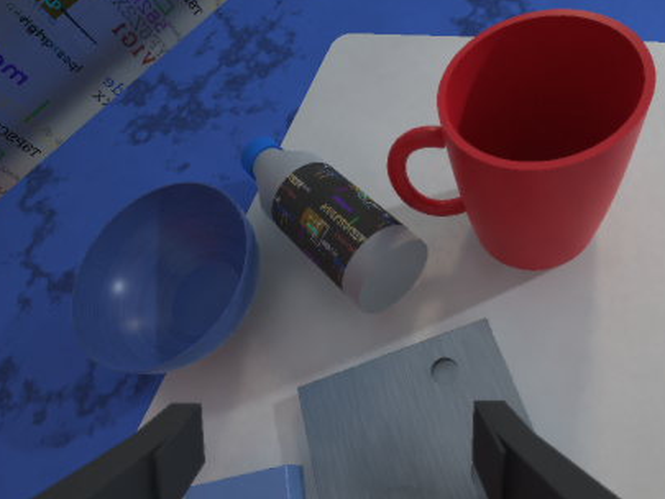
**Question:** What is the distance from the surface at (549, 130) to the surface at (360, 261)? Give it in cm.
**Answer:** 13.1

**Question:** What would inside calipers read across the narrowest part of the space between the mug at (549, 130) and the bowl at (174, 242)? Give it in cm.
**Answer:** 9.1

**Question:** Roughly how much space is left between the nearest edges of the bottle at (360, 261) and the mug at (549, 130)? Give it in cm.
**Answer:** 1.1

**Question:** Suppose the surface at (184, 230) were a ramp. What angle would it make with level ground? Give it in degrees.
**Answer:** 48

